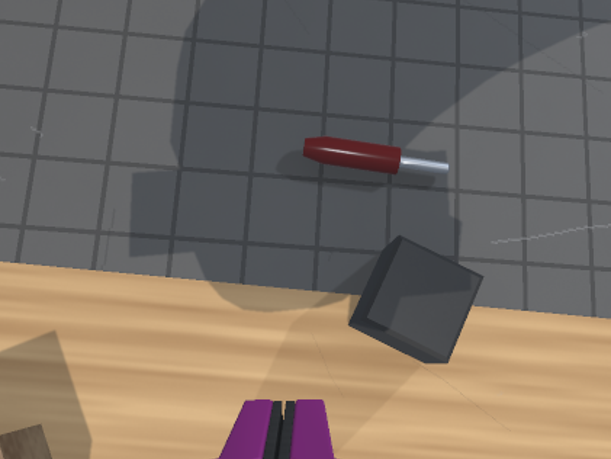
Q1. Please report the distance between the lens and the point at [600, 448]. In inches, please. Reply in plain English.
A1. Roughly 8.0 inches from the viewpoint.

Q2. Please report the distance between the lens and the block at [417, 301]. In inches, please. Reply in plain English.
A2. Roughly 7.1 inches from the viewpoint.

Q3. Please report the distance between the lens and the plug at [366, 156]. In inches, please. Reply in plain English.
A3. Roughly 8.2 inches from the viewpoint.

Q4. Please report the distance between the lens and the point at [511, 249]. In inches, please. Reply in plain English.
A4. Roughly 8.5 inches from the viewpoint.

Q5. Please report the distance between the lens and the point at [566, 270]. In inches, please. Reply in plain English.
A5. Roughly 8.4 inches from the viewpoint.

